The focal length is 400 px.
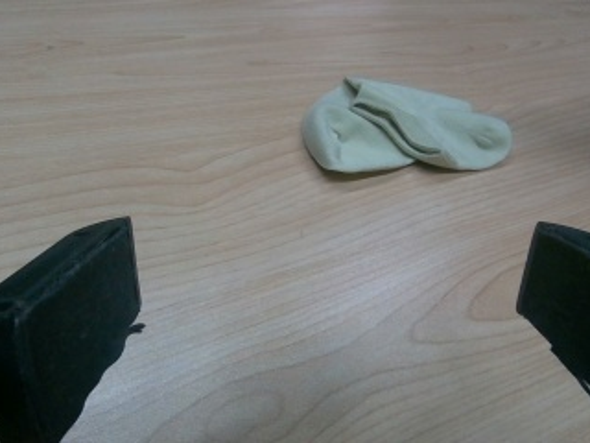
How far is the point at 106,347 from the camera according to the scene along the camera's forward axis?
76 millimetres

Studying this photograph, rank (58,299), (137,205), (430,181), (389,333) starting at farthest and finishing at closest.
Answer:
1. (430,181)
2. (137,205)
3. (389,333)
4. (58,299)

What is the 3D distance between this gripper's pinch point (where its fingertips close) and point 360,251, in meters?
0.066

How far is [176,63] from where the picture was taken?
28.1 centimetres

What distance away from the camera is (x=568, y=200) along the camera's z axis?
221mm

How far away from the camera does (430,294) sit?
16.4 centimetres

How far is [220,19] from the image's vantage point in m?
0.349

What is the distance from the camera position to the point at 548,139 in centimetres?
26.7

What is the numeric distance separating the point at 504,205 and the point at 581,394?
0.323 ft

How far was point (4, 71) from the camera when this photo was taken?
248 millimetres

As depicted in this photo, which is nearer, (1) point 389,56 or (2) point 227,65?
(2) point 227,65

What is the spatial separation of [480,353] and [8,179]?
0.214 metres

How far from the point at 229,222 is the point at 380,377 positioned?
8.9 centimetres

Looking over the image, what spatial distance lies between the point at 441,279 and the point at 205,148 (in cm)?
13.5

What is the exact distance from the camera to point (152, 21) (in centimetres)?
33.0

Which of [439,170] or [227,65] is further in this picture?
[227,65]

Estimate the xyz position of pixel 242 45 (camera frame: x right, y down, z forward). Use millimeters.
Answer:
(-42, -139, 315)

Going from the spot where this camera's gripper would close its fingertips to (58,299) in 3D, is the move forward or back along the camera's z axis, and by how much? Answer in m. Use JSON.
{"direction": "back", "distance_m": 0.052}

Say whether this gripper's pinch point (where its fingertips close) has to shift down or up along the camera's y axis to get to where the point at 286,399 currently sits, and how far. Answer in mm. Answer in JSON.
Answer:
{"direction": "down", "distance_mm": 50}

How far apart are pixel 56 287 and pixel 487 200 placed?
206 millimetres

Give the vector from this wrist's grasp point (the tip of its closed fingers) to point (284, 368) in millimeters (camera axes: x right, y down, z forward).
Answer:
(-12, 42, 21)

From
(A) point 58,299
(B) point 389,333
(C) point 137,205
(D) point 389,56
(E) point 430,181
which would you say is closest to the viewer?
(A) point 58,299

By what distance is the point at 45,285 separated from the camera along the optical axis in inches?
2.38

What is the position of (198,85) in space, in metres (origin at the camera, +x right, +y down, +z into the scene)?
(-0.064, -0.089, 0.262)

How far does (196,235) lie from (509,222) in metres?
0.154

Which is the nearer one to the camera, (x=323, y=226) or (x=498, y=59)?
(x=323, y=226)

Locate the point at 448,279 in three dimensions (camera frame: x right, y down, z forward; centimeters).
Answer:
(6.6, 2.5, 17.1)
